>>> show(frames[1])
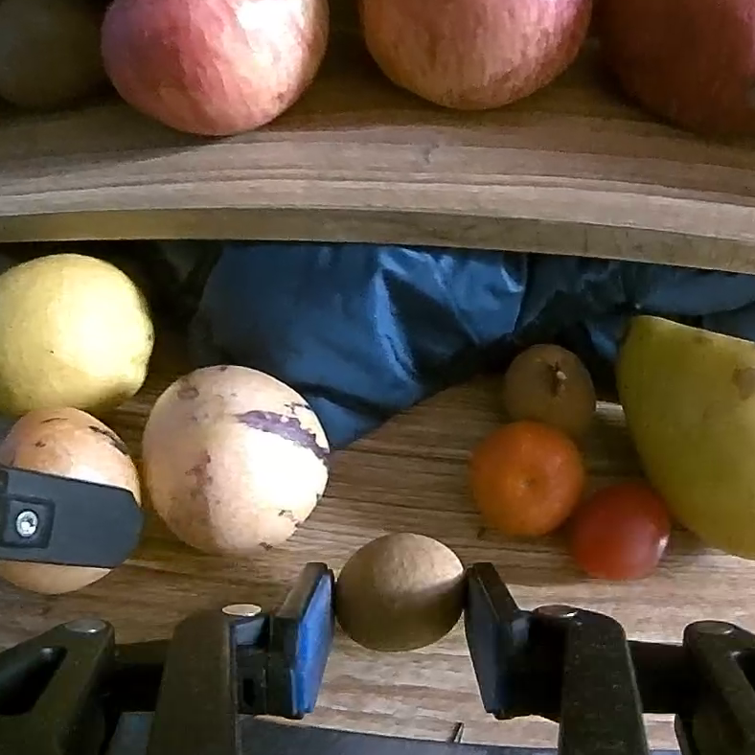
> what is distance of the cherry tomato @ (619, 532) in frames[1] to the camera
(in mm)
Approx. 172 millimetres.
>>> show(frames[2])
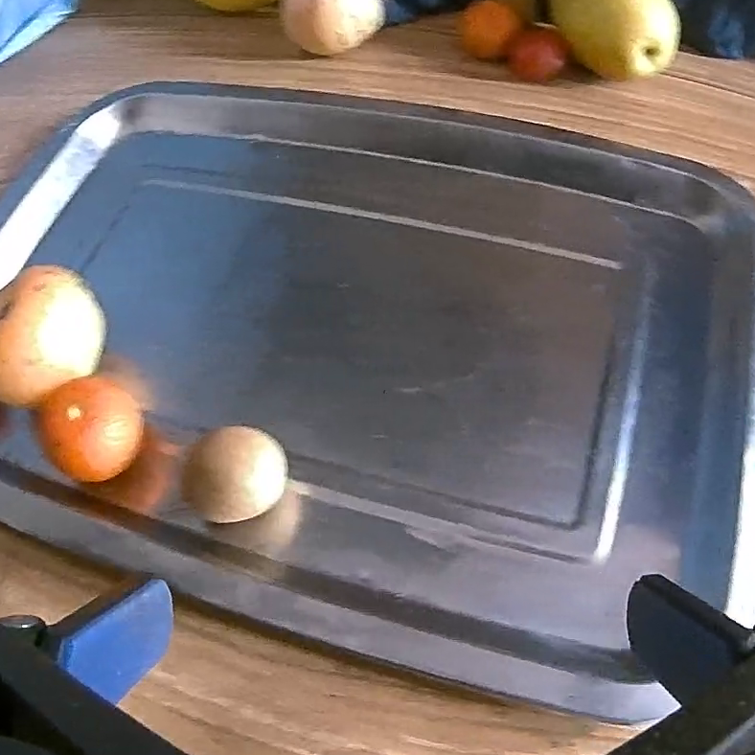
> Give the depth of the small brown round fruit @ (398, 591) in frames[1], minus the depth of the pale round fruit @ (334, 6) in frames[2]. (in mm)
-157 millimetres.
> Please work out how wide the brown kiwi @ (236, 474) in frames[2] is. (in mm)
Approx. 31 millimetres.
